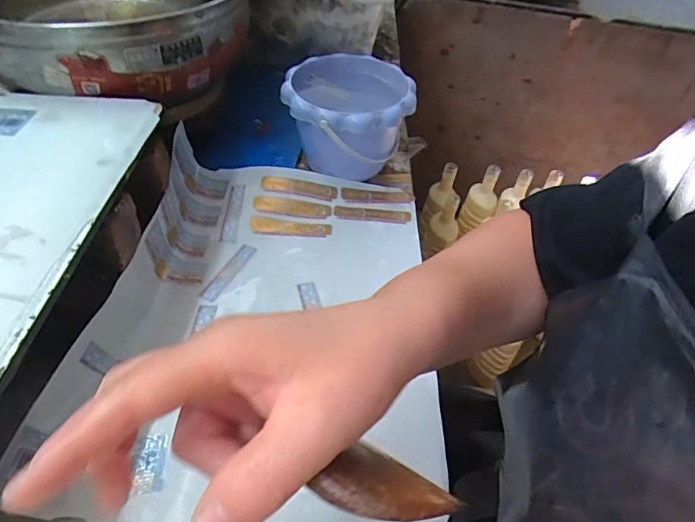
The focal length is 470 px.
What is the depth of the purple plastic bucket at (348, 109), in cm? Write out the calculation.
Opposite edges: (280, 99), (417, 99)
Actual span ≈ 17.5 cm
Span in pixels = 417 − 280 = 137 px
Distance from the camera = focal length × actual span / span in pixels = 470 × 17.5 / 137 = 60.0 cm
